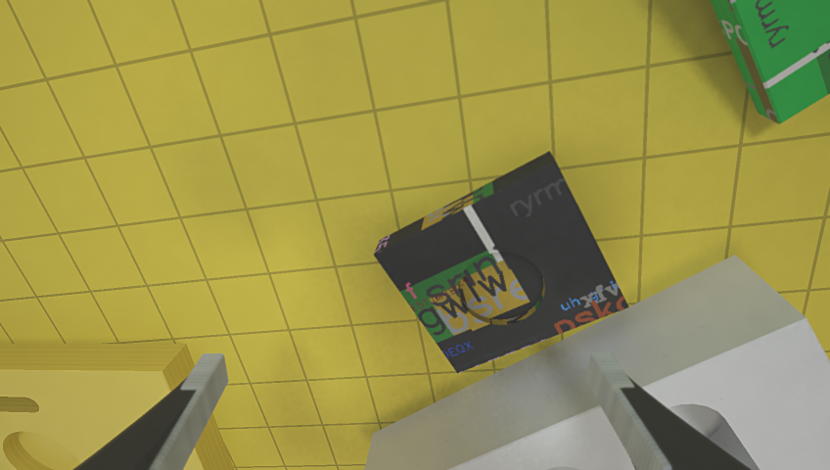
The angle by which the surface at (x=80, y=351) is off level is 90°.
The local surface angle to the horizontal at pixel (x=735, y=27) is 89°.
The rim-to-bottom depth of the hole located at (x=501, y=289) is 0.3 cm.
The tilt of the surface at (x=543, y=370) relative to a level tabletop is 90°.
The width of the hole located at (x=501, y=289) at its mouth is 2.8 cm.
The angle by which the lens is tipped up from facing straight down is 26°.
